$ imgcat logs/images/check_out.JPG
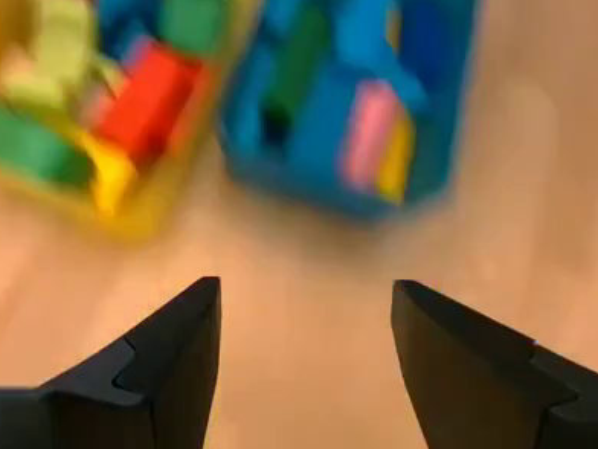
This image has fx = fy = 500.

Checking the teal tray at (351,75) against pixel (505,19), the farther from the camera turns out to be pixel (505,19).
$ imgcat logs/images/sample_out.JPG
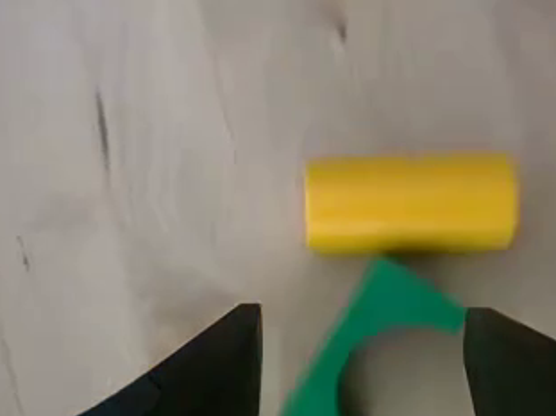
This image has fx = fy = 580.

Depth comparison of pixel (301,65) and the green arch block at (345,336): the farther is pixel (301,65).
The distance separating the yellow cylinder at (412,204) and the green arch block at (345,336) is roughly 4.3 cm.
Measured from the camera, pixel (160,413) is 6.5 cm away.
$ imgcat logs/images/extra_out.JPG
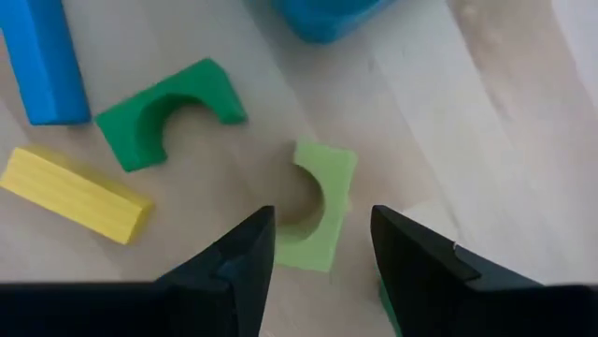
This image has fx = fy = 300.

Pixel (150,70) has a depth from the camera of 16.5 cm.
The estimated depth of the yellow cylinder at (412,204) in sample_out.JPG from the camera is 16.3 cm.
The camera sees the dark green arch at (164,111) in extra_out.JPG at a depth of 15.8 cm.
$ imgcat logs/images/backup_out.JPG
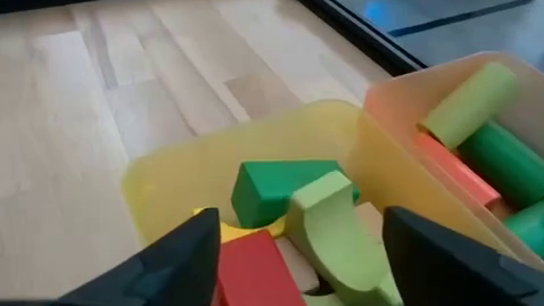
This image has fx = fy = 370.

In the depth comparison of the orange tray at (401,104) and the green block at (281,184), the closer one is the green block.
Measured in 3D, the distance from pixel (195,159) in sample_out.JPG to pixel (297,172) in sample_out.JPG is 3.5 cm.
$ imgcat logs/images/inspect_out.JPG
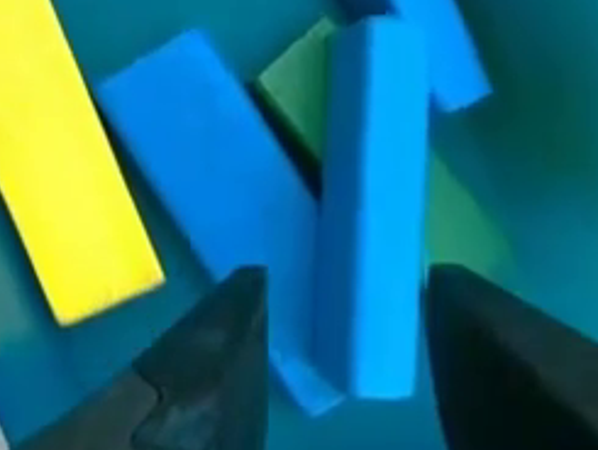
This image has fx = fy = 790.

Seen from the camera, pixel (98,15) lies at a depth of 17.8 cm.
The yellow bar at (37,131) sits 16.0 cm from the camera.
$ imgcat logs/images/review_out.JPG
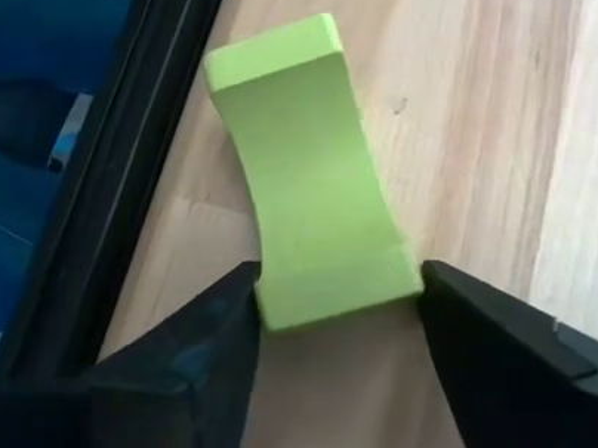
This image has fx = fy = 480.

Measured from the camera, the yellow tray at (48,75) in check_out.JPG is 24.4 cm away.
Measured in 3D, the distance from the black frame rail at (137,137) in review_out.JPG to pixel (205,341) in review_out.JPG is 7.2 cm.
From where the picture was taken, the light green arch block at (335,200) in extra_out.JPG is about 14.5 cm away.
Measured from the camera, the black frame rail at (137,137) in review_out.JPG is 12.4 cm away.
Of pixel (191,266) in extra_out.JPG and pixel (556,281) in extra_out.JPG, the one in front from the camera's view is pixel (191,266) in extra_out.JPG.
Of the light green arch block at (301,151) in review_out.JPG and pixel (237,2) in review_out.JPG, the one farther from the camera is pixel (237,2) in review_out.JPG.
